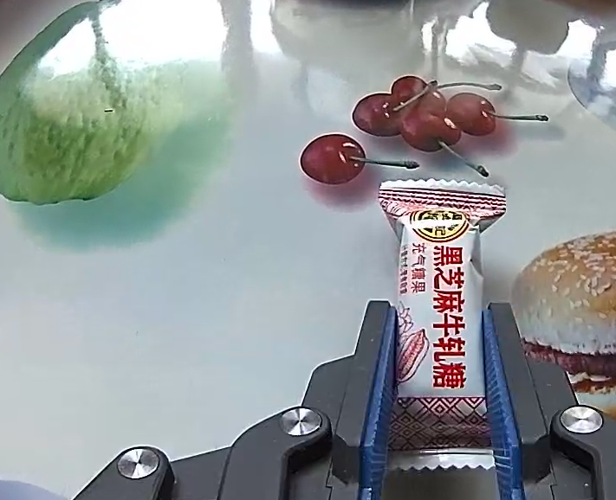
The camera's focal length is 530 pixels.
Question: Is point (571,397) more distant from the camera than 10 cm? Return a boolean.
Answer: false

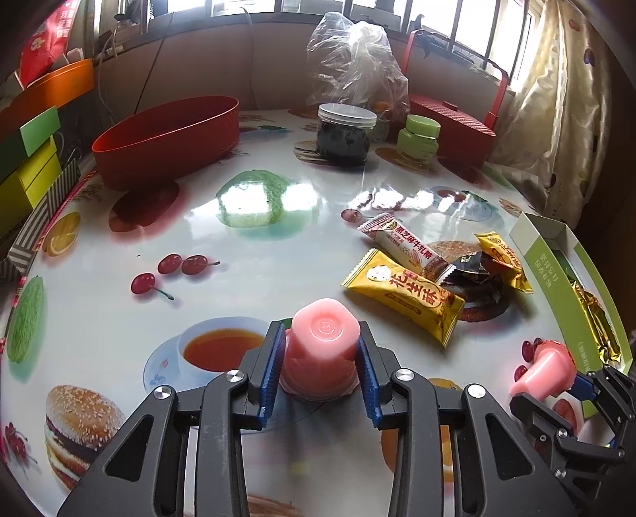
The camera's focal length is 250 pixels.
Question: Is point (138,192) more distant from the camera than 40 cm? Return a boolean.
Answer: false

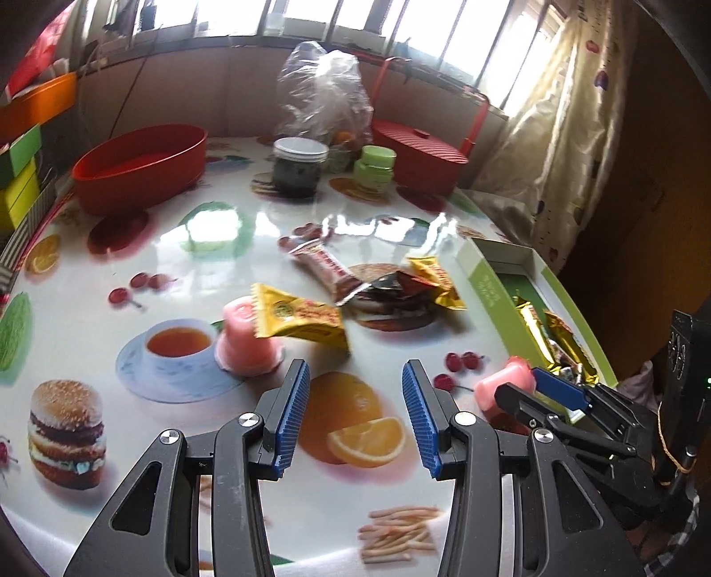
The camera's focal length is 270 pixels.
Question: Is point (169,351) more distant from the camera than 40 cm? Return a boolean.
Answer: false

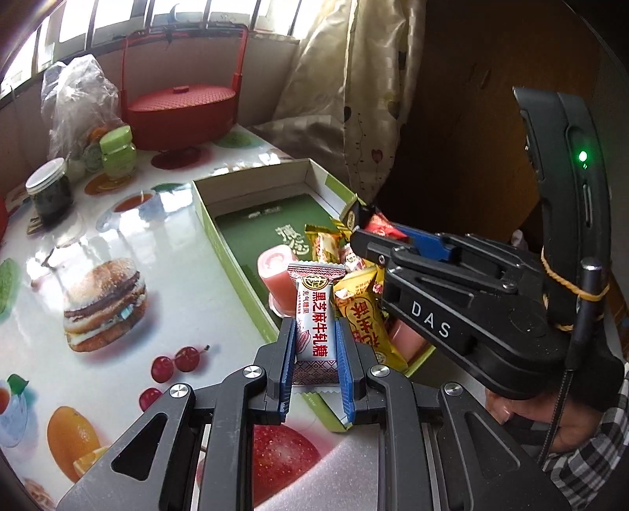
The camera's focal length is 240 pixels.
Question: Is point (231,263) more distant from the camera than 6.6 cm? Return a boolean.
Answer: true

